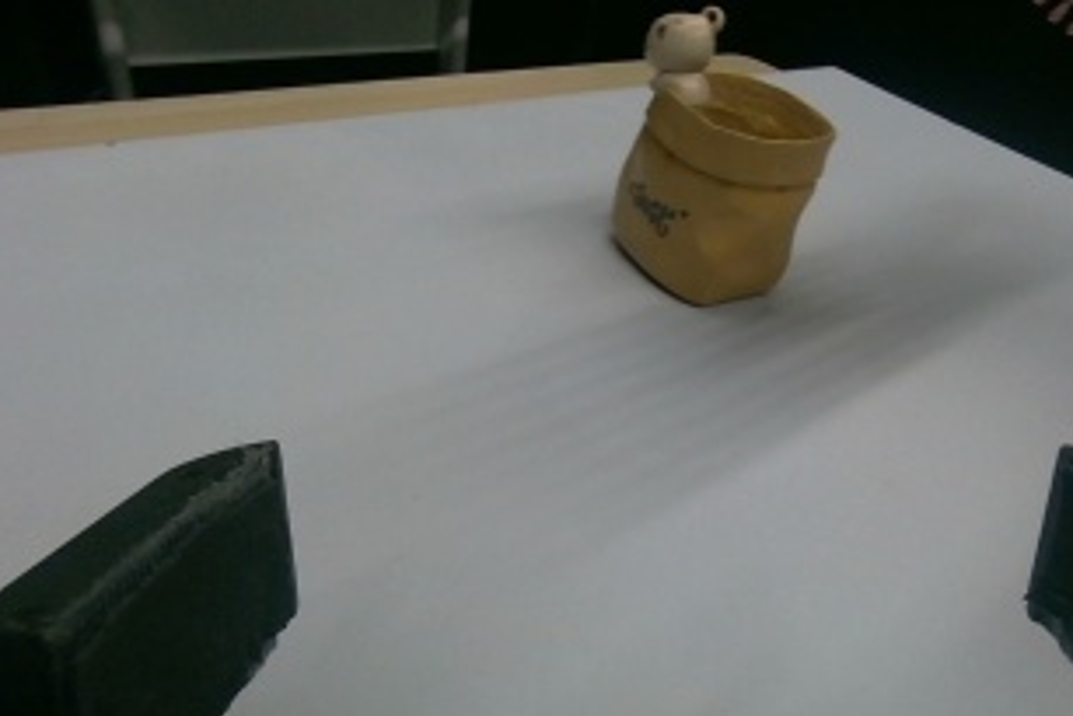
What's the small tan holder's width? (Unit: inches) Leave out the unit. 2.9
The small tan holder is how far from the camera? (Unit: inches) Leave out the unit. 11.4
